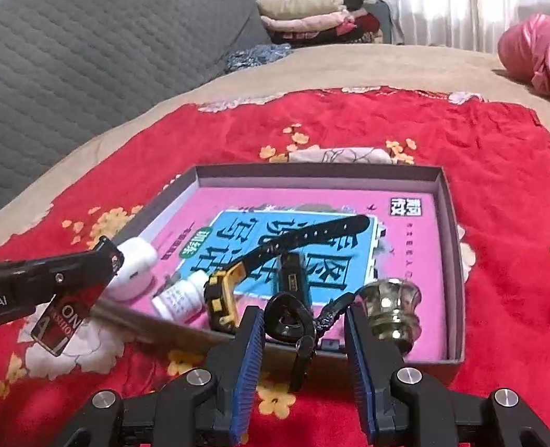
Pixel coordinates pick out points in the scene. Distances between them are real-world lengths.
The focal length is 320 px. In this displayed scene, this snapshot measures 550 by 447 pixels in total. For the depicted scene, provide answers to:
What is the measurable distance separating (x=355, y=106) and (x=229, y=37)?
45.42 inches

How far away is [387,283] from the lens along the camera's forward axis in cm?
16.9

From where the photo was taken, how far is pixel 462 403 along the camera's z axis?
0.061 m

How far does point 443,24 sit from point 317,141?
254.2 centimetres

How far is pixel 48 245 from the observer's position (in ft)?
1.199

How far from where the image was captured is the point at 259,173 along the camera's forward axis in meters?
0.382

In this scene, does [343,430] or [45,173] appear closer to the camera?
[343,430]

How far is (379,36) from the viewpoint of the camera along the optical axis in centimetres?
206.0

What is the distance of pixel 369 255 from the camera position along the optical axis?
254 millimetres

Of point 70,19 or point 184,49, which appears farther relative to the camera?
point 184,49

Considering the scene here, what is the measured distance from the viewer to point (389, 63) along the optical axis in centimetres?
100.6

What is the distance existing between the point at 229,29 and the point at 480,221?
151.8 centimetres

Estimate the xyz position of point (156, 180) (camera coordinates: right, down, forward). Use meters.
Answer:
(-0.176, -0.064, 0.455)

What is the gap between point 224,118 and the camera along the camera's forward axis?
25.28 inches

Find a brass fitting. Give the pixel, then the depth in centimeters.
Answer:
[389,309], 16.1 centimeters

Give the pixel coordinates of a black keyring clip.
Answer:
[289,323]

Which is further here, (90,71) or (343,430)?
(90,71)

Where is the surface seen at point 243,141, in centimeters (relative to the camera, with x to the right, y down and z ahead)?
(-5.0, -12.8, 49.1)

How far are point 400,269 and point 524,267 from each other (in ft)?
0.359

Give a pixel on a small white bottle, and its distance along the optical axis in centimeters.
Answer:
(179,300), 21.9 centimeters
